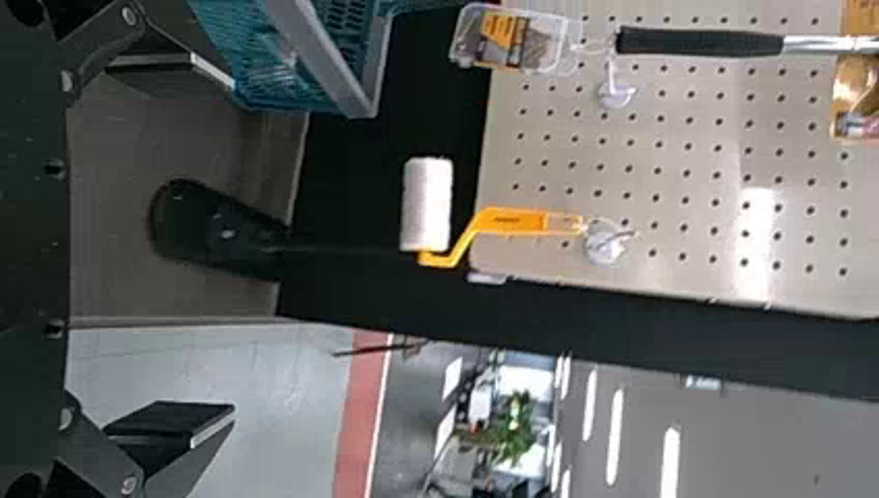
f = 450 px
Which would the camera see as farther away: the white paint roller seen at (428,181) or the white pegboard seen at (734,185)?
the white pegboard
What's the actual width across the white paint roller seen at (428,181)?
2 inches
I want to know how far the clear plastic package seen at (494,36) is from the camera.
17 inches
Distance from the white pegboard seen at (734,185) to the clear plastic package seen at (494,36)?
11 inches
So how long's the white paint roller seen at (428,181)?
3 inches
